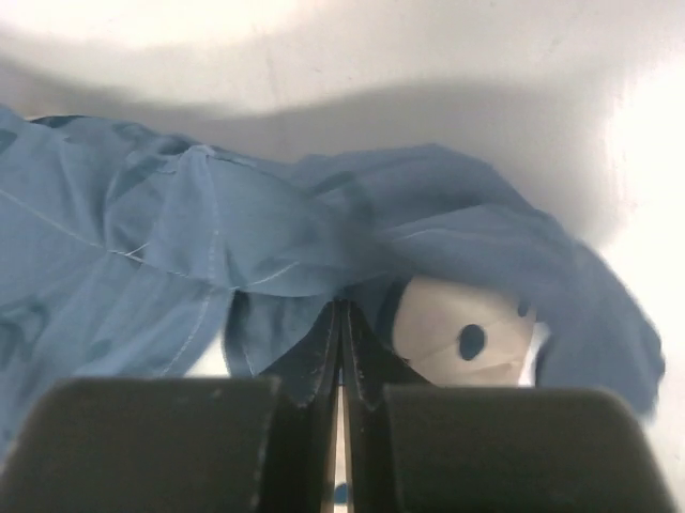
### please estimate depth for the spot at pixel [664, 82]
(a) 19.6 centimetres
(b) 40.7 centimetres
a

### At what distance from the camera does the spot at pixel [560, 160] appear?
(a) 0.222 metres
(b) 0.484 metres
a

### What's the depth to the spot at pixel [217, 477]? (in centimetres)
2.8 centimetres

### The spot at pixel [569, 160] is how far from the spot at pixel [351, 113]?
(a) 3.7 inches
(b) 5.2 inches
b

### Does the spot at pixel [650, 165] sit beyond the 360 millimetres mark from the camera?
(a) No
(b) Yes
a

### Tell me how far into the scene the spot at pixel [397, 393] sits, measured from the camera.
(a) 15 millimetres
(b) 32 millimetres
b

